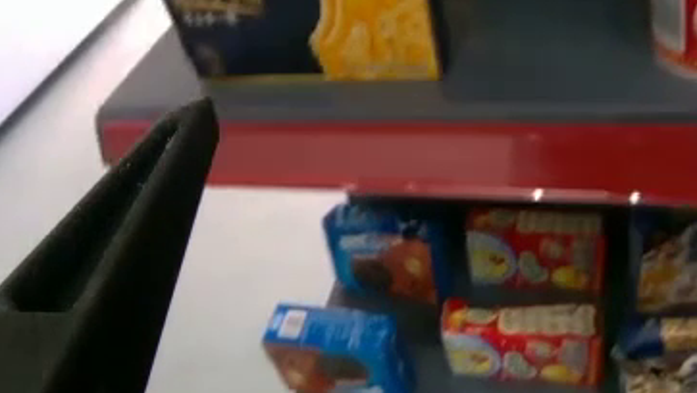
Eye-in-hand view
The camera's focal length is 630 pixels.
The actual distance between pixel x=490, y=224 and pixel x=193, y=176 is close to 58.0 cm.
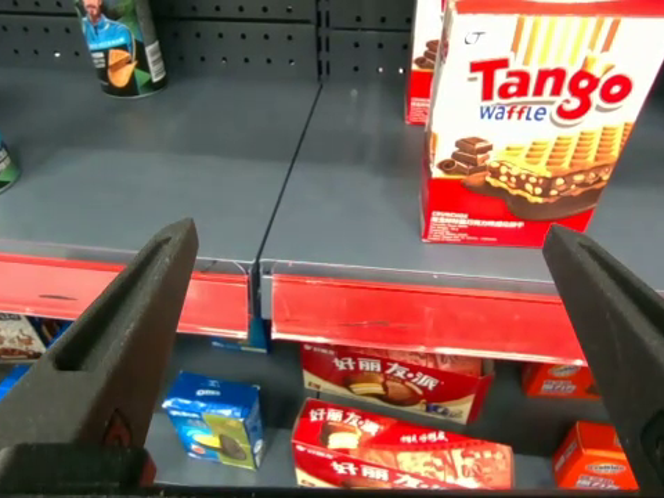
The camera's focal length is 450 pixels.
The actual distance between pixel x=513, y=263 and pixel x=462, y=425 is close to 41.7 cm.
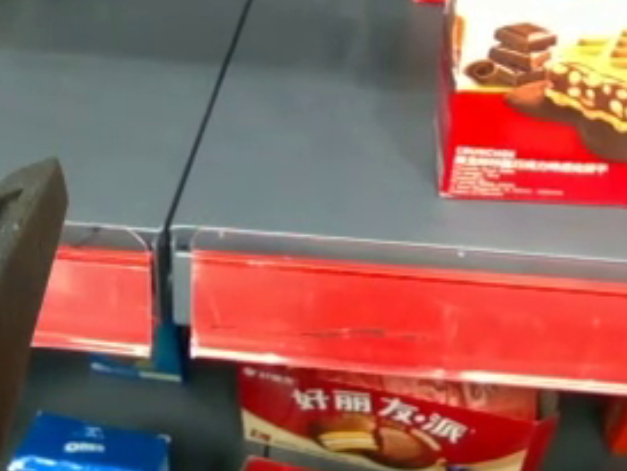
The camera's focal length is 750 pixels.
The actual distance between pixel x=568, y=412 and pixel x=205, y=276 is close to 52.2 cm.
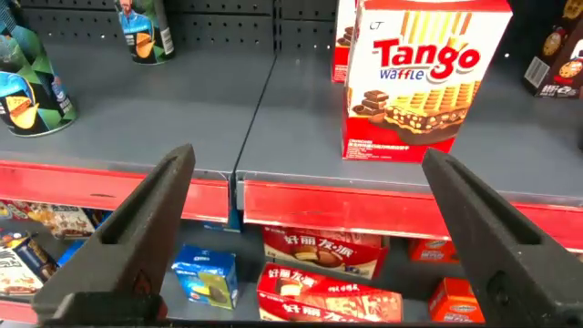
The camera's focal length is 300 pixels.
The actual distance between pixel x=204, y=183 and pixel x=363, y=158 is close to 15.4 cm.
